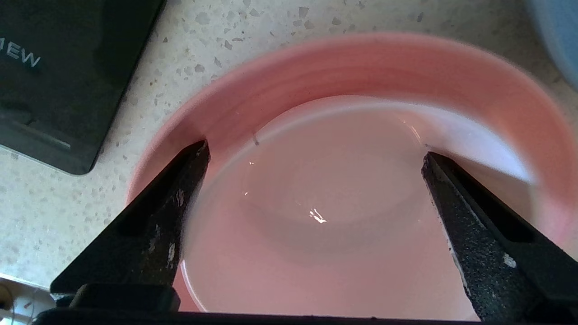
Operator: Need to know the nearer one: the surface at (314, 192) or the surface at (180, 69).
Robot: surface at (180, 69)
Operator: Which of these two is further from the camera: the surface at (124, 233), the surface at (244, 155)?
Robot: surface at (244, 155)
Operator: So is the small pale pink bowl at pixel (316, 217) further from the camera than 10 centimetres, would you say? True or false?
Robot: true
